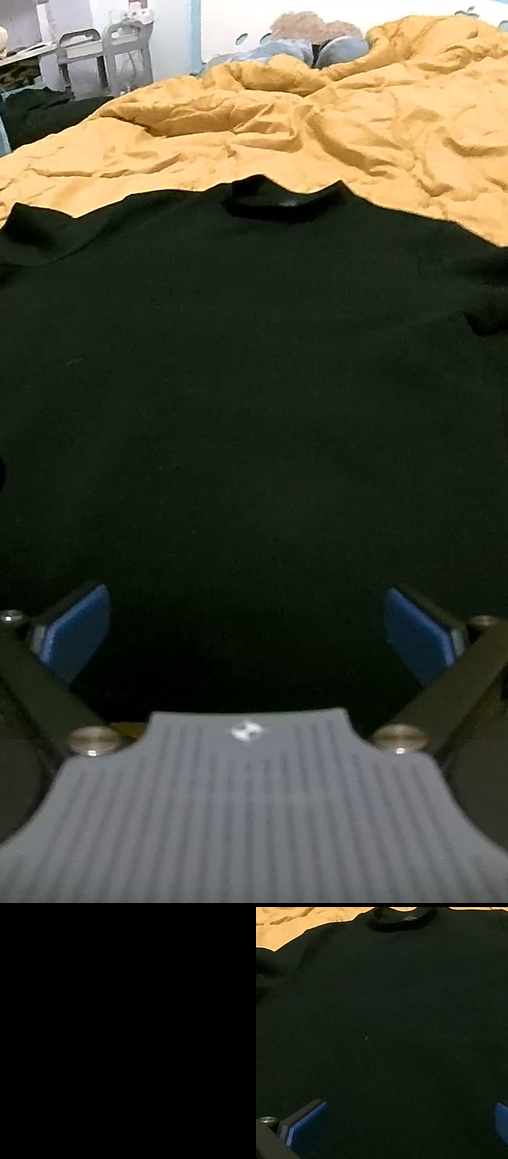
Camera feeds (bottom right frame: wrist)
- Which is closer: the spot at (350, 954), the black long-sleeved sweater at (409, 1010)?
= black long-sleeved sweater at (409, 1010)
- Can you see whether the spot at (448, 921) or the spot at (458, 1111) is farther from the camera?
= spot at (448, 921)
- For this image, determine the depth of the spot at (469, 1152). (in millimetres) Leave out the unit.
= 235
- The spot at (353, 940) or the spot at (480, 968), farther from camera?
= spot at (353, 940)
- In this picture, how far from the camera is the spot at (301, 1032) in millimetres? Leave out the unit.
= 374
